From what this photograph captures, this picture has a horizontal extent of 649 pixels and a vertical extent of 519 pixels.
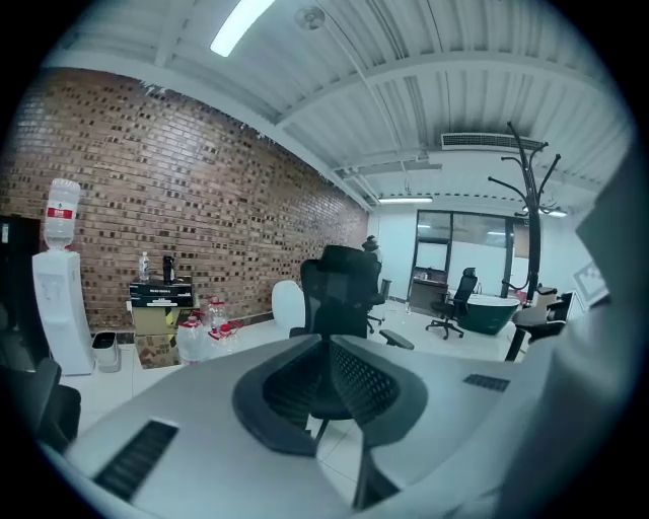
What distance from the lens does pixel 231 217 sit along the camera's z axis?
1867 millimetres

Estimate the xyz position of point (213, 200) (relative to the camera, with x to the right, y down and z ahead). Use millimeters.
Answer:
(-1446, -704, 1631)

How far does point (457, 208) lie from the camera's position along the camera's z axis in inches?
169.42

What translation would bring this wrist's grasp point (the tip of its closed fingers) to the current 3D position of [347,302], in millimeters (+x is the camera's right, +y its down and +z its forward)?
(139, 313, 1077)

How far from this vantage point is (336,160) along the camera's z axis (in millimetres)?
3546

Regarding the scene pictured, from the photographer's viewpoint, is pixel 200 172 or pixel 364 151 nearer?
pixel 200 172

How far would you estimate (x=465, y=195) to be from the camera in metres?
3.79

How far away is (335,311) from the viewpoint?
1.16 metres

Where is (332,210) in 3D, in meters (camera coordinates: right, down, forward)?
(0.089, -1.167, 3.855)

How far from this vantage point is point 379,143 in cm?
265.6

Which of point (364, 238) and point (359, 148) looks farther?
point (364, 238)

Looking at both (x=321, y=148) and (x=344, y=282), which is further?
(x=321, y=148)

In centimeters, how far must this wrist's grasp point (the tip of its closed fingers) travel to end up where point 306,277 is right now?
102.5

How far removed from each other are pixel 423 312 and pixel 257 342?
429.4cm

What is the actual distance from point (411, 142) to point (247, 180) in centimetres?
301.4

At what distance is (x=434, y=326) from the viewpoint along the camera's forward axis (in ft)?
10.00

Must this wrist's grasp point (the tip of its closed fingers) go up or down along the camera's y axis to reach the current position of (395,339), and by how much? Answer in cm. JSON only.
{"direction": "down", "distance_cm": 50.1}

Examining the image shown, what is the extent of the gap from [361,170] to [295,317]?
3.76m

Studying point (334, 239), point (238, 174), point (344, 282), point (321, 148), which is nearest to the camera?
point (344, 282)

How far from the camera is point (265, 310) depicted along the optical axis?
8.169 feet

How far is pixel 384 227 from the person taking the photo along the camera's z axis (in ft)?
19.06

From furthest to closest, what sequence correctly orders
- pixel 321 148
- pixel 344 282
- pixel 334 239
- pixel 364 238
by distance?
pixel 364 238 > pixel 334 239 > pixel 321 148 > pixel 344 282

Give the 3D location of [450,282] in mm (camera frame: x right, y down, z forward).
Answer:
(4150, 895, 4459)

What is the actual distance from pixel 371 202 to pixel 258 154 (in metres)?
4.79

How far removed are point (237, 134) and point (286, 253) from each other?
208.0 centimetres

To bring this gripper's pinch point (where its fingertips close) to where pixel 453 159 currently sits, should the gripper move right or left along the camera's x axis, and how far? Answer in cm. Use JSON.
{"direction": "right", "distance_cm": 217.0}

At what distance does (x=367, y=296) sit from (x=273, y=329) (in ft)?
5.97
